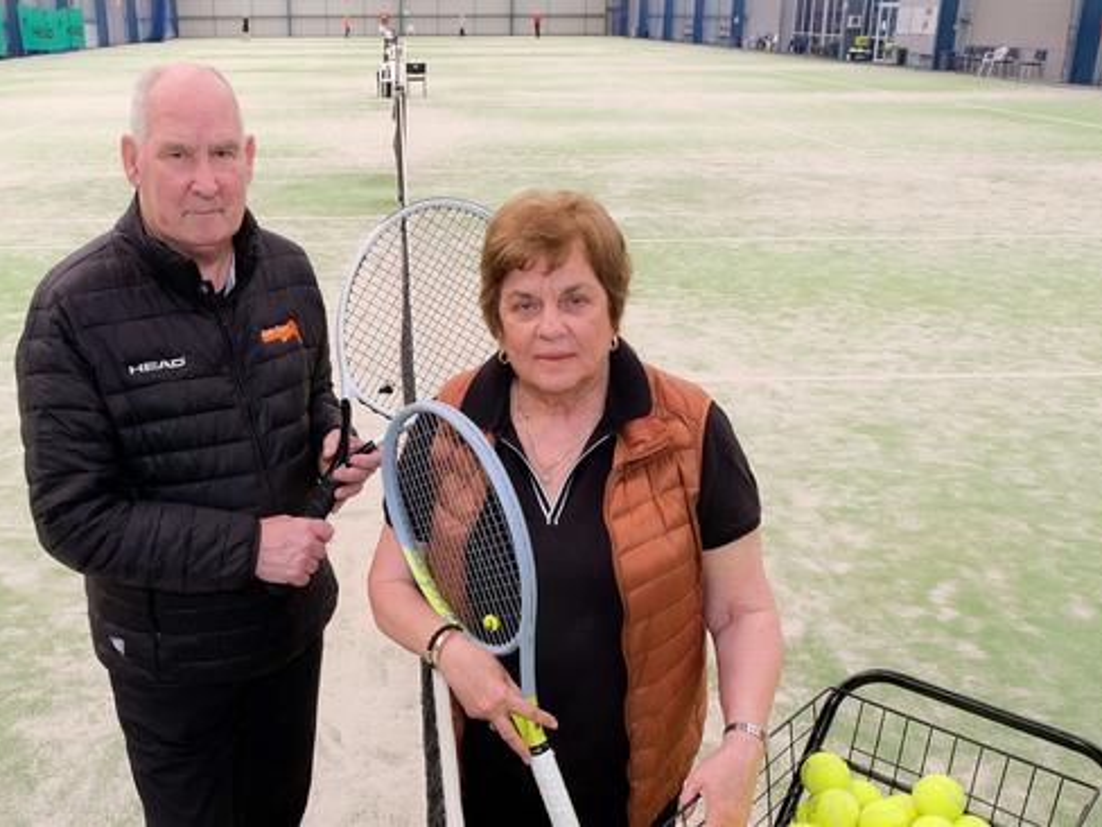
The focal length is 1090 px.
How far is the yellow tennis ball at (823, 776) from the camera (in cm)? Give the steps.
Edges: (800, 773), (852, 773)
Real span ≈ 11.0 cm
Span in the image = 852 - 800 = 52 px
Distance from the camera = focal length × real span / span in the image = 1090 × 11.0 / 52 = 230.6 cm
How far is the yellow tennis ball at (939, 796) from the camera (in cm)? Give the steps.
Edges: (911, 796), (967, 796)
Real span ≈ 11.6 cm
Span in the image = 967 - 911 = 56 px
Distance from the camera = focal length × real span / span in the image = 1090 × 11.6 / 56 = 225.8 cm
